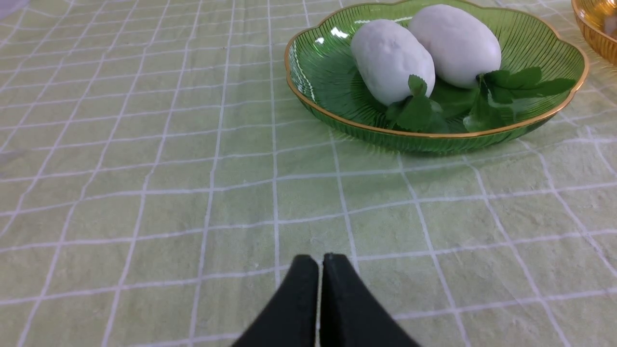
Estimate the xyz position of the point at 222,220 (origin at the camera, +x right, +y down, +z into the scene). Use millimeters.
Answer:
(-60, 29, 298)

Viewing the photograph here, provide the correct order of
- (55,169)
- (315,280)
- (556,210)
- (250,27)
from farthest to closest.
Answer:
(250,27) → (55,169) → (556,210) → (315,280)

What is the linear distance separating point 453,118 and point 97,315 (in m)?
0.30

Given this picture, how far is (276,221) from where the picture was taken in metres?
0.29

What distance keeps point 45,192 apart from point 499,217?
33.1cm

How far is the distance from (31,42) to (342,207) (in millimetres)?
501

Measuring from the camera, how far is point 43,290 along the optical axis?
0.27 m

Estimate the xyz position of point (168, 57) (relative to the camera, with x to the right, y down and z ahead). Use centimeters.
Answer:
(-16.3, -14.0, 50.1)

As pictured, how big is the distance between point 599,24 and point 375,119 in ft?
0.93

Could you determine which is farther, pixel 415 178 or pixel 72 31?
pixel 72 31

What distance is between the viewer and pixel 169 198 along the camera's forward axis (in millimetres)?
320

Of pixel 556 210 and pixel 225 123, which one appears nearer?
pixel 556 210

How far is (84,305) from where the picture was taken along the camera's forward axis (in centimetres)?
25.6

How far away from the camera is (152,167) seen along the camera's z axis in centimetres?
34.9

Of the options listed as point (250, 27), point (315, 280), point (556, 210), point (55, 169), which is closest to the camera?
point (315, 280)

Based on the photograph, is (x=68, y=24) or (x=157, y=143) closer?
(x=157, y=143)

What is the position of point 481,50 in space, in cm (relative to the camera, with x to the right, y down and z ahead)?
(14.2, -10.6, 36.3)

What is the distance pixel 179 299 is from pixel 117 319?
0.04 m

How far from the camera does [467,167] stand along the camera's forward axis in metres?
0.32

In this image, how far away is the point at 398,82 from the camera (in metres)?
0.35

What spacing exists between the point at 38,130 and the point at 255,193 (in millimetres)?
237

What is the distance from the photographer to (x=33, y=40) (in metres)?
0.56

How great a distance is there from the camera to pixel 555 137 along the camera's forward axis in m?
0.34
